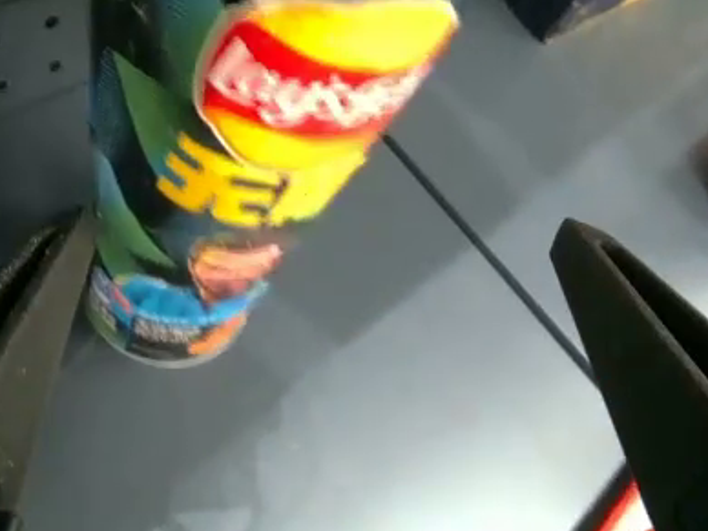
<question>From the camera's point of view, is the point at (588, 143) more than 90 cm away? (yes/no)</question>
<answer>No</answer>
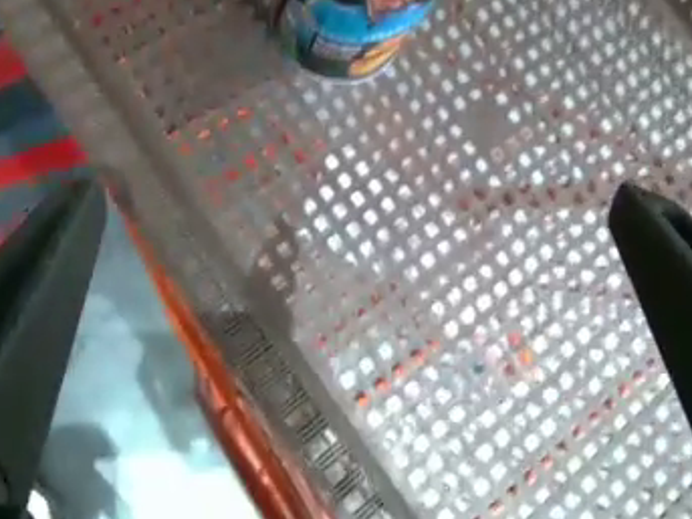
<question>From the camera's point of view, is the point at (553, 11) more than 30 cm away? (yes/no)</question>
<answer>Yes</answer>
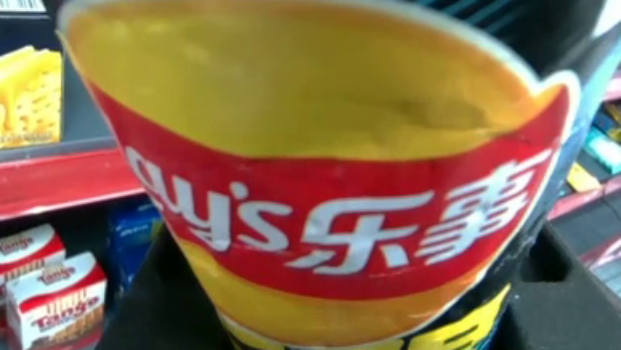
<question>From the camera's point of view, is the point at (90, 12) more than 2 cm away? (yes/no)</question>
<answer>Yes</answer>
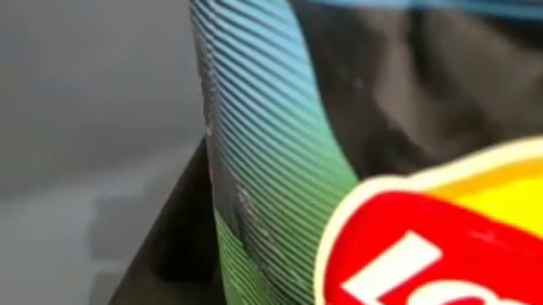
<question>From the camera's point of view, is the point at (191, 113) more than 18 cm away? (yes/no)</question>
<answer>Yes</answer>
